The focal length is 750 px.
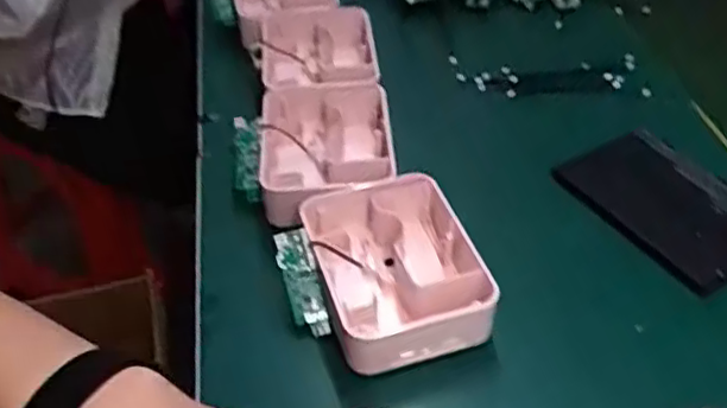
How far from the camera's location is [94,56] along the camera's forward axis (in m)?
0.88

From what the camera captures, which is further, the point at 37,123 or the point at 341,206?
the point at 37,123

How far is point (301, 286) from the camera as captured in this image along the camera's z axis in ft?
1.60

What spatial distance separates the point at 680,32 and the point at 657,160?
0.60 meters

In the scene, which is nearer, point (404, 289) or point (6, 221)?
point (404, 289)

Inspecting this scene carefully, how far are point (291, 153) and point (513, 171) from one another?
0.780ft

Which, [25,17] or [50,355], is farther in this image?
[25,17]

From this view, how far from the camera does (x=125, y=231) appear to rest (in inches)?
47.40

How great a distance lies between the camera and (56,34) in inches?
33.36

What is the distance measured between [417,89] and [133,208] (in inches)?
21.34

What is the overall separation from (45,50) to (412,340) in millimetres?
644

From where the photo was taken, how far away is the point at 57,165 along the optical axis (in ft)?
3.62

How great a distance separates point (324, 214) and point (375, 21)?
1.002ft

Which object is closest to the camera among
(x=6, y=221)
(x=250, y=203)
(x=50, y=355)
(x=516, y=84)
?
(x=50, y=355)

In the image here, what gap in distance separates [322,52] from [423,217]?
0.25 meters

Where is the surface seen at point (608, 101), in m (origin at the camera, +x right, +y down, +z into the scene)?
(0.224, -0.094, 0.689)

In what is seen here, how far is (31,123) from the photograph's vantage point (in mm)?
1026

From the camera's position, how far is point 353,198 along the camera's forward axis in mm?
519

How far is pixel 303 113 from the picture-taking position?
0.63 m

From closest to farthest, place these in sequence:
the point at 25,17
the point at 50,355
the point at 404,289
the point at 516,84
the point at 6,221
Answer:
the point at 50,355 → the point at 404,289 → the point at 516,84 → the point at 25,17 → the point at 6,221

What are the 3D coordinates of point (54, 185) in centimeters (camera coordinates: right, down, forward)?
(-47.4, -2.8, 115.7)

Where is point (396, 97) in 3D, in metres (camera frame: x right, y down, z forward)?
(0.035, -0.115, 0.815)

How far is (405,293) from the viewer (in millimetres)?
475
